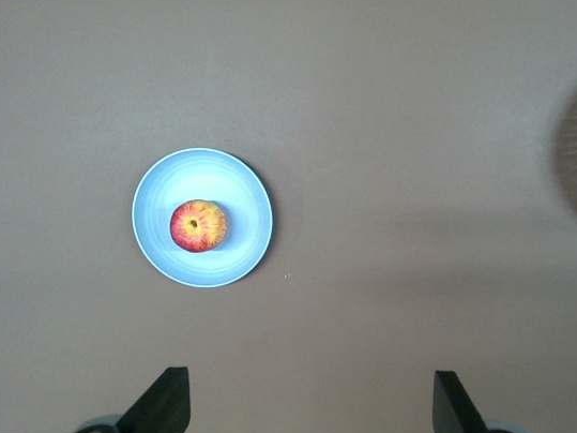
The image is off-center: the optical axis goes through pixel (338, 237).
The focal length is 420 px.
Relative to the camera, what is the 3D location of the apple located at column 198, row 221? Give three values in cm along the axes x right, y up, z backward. (-18.5, 2.1, -54.9)
